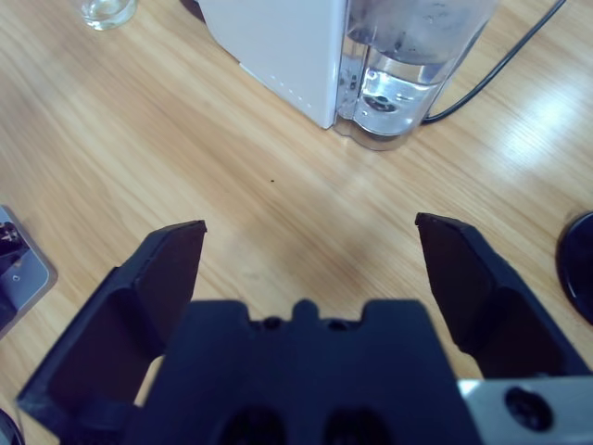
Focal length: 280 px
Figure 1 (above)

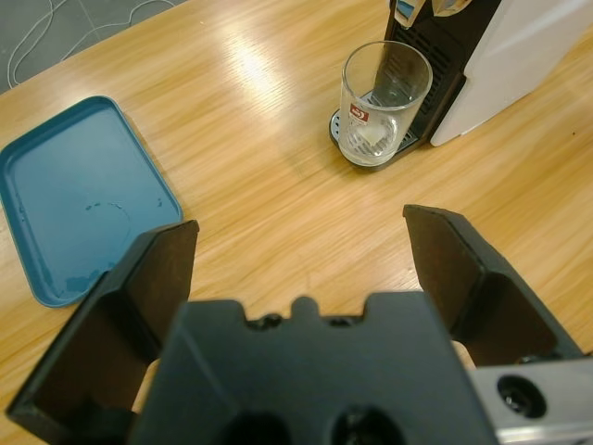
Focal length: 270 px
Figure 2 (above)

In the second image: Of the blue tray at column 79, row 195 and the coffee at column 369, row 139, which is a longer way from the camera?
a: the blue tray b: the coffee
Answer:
a
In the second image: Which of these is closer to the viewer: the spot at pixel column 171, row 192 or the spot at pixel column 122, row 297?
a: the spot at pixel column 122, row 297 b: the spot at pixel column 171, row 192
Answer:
a
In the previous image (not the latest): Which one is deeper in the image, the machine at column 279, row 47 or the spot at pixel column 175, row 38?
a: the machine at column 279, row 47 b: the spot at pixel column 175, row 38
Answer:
b
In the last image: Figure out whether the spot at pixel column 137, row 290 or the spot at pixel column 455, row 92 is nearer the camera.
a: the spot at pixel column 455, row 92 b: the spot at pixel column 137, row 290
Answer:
b
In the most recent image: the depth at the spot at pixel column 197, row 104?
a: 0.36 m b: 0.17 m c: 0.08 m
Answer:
a
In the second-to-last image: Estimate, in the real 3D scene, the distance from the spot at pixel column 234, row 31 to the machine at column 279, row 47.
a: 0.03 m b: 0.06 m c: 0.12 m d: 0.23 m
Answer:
b
